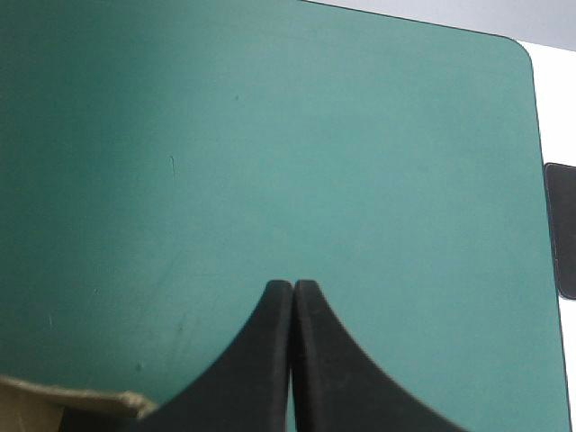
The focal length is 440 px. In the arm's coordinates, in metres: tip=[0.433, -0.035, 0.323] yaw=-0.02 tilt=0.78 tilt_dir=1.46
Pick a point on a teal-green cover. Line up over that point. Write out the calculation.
Teal-green cover: at (201, 150)
Where the gripper would land: (255, 362)
Gap right in the image ≈ -0.059 m
Gap up in the image ≈ 0.181 m
Image right, in the arm's axes = (cos(yaw), sin(yaw)) = (cos(-0.02), sin(-0.02)) = (1.000, -0.020)
Image up, in the arm's axes = (-sin(yaw), cos(yaw)) = (0.020, 1.000)
Move = gap right × image right + gap up × image up = -0.059 × (1.000, -0.020) + 0.181 × (0.020, 1.000) = (-0.055, 0.182) m
New position = tip + move = (0.433, -0.035) + (-0.055, 0.182) = (0.378, 0.147) m
Length of the move = √((-0.055)² + 0.182²) = 0.190 m
Lined up before moving (within 0.02 m)? 0.190 ≥ 0.02, so no
